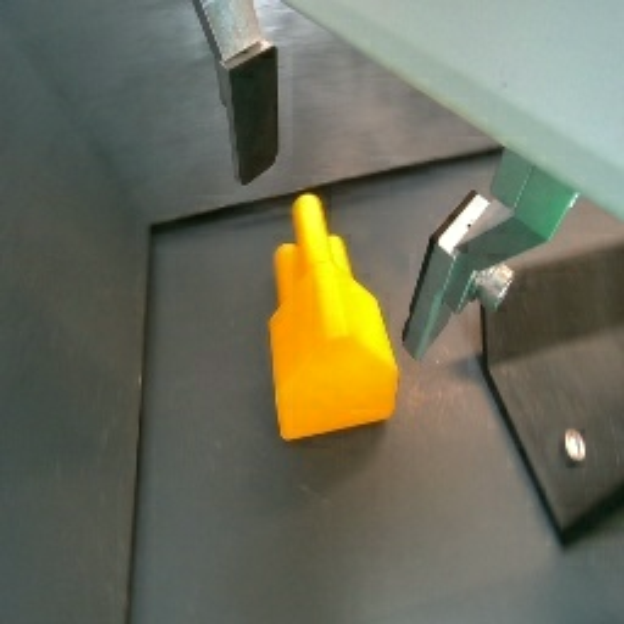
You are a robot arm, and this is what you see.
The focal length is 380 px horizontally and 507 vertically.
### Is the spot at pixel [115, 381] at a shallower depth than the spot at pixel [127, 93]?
yes

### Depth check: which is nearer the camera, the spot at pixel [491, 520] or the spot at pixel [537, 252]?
the spot at pixel [491, 520]

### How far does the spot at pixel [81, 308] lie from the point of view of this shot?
21.8 centimeters

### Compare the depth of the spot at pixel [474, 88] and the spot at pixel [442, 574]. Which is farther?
the spot at pixel [442, 574]

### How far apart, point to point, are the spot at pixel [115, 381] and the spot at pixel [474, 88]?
21.1 centimeters

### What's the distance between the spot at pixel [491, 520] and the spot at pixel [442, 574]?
3.4 centimeters

